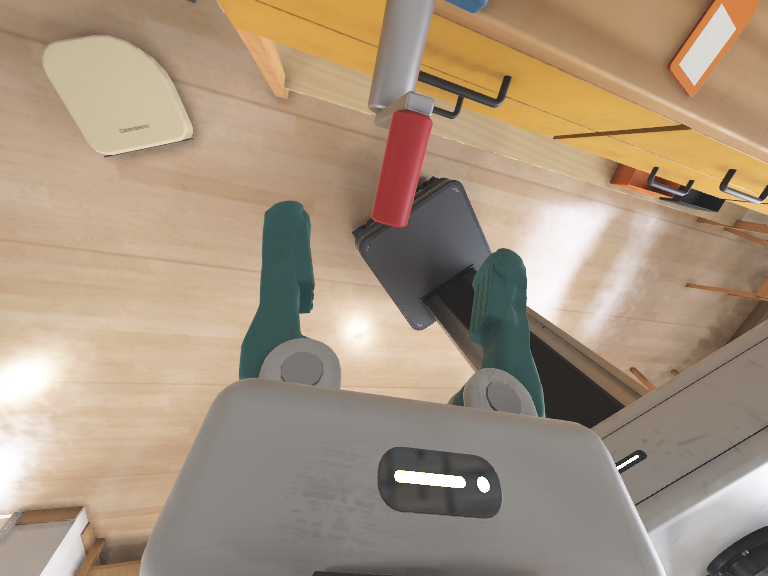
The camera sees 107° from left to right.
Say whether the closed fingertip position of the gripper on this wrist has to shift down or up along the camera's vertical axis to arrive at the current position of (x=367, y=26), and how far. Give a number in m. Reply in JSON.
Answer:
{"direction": "up", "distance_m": 0.246}

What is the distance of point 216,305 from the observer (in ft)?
3.760

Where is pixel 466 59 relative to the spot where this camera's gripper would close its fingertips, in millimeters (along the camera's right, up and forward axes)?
(82, 227, 183)

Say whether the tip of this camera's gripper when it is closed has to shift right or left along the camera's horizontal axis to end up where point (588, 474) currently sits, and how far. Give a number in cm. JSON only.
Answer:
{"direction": "right", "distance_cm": 2.8}

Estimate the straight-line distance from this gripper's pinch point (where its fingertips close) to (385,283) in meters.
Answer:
0.880

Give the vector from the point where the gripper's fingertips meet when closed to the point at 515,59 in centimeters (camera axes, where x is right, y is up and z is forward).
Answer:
(12.3, 20.7, 15.8)

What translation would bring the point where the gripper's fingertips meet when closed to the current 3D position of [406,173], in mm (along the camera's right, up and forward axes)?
(5, 37, 16)

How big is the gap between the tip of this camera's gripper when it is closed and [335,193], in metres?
1.028

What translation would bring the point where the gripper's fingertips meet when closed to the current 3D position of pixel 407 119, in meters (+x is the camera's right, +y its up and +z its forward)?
(0.005, 0.058, 0.007)

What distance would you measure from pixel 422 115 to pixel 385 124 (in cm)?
5.8

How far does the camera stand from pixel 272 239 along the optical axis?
95 millimetres

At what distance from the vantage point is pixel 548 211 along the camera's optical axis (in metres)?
1.314

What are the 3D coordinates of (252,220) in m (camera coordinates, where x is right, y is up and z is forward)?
(-0.485, 0.249, 1.047)

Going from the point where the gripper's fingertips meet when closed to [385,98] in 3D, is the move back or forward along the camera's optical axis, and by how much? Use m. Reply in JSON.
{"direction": "forward", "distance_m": 0.051}

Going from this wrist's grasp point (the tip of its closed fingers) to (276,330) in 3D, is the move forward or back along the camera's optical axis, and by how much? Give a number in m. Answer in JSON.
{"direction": "back", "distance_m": 0.050}

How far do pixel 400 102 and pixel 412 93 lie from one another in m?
0.010

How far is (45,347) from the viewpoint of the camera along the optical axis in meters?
1.066

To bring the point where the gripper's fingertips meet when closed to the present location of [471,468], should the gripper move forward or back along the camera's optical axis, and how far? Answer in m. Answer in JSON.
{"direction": "back", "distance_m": 0.078}

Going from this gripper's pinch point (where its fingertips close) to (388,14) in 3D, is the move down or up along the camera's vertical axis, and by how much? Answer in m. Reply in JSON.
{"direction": "up", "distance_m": 0.137}

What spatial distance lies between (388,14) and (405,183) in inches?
4.19
